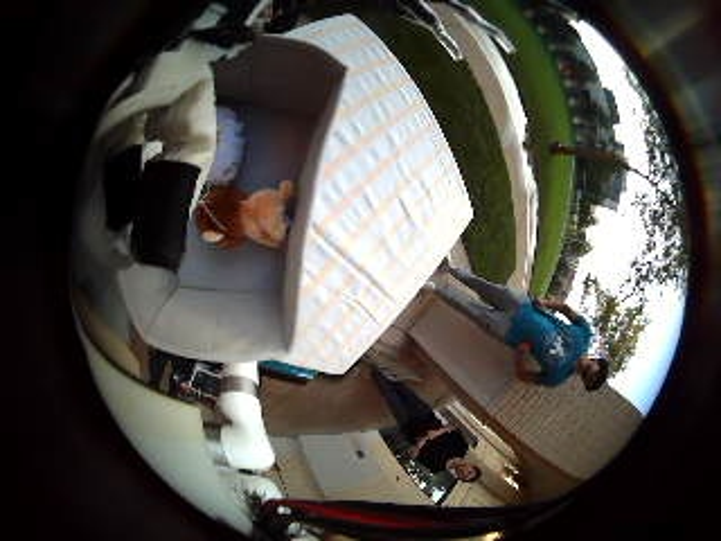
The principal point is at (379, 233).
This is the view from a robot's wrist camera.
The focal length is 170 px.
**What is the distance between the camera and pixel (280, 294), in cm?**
Somewhere near 27.4 cm.

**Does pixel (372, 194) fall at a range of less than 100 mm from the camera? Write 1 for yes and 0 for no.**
0

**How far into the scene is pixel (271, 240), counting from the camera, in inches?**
About 8.5 in.

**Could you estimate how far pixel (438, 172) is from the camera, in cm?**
Roughly 40.9 cm.

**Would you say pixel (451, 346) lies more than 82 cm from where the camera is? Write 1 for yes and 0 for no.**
1

